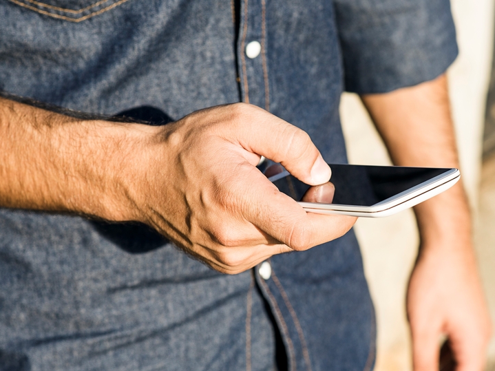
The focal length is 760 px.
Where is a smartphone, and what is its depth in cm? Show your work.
Pixel: (367, 188)
Opposite edges: (281, 191), (457, 180)
Size in the image = sqrt((457 - 281)**2 + (191 - 180)**2) = 176 px
Actual size ~ 10.7 cm
Distance = focal length * actual size / size in the image = 760 * 10.7 / 176 = 46.2 cm
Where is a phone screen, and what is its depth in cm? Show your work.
Pixel: (363, 183)
Opposite edges: (280, 190), (449, 169)
Size in the image = sqrt((449 - 280)**2 + (190 - 169)**2) = 170 px
Actual size ~ 10.7 cm
Distance = focal length * actual size / size in the image = 760 * 10.7 / 170 = 47.8 cm
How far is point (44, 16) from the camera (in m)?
0.521
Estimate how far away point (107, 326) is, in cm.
56.5
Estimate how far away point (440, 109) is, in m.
0.721
